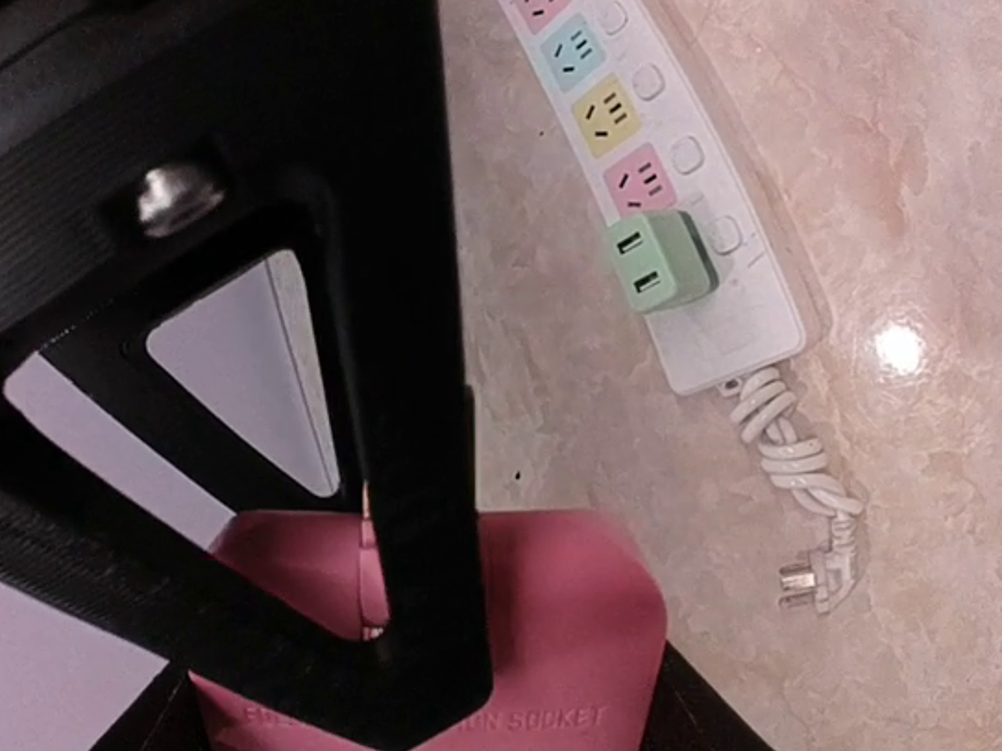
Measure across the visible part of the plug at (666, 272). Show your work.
True size ≈ 4.1 cm
Opposite edges: (642, 215), (680, 306)
Size in pixels = √((680 − 642)² + (306 − 215)²) = 99 px
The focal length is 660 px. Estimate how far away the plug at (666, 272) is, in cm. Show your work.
Distance = focal length × true size / size in pixels = 660 × 4.1 / 99 = 27.3 cm
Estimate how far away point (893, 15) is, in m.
0.203
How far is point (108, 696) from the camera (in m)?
0.523
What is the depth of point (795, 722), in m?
0.288
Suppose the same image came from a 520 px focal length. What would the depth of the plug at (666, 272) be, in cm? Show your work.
Distance = focal length × true size / size in pixels = 520 × 4.1 / 99 = 21.5 cm
